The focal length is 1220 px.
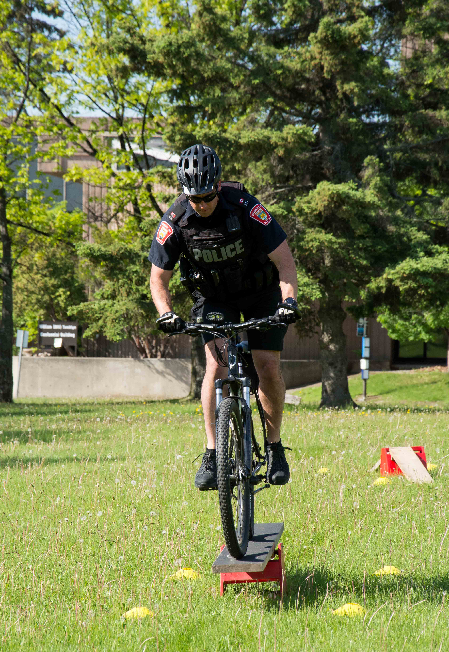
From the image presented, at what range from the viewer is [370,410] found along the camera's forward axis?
28.5 m

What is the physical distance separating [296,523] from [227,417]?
2.61 meters

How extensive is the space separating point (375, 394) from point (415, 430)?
2949cm

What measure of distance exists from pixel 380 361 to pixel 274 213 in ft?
112

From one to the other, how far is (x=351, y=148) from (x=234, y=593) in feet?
72.5

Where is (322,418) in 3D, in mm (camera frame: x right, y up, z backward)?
(1689, -1596, -20969)

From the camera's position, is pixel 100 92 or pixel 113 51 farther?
pixel 100 92

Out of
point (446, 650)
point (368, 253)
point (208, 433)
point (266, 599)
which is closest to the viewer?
point (446, 650)

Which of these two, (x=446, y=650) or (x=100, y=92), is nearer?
(x=446, y=650)

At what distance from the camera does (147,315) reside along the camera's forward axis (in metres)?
30.7

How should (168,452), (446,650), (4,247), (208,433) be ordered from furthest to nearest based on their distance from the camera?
1. (4,247)
2. (168,452)
3. (208,433)
4. (446,650)

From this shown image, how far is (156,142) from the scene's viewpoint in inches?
2665

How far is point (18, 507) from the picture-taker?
9.55 m

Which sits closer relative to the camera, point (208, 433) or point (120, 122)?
point (208, 433)

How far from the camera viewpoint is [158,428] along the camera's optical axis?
19375mm

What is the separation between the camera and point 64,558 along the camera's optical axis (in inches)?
287

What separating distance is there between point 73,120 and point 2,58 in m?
14.8

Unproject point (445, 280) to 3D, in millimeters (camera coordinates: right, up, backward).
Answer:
(4407, 913, -24266)

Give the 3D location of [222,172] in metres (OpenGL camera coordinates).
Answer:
(-0.04, 3.53, -27.95)

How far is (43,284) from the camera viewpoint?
183ft

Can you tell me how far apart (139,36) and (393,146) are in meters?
6.46

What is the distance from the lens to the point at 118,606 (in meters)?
5.96

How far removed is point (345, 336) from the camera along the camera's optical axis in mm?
29797
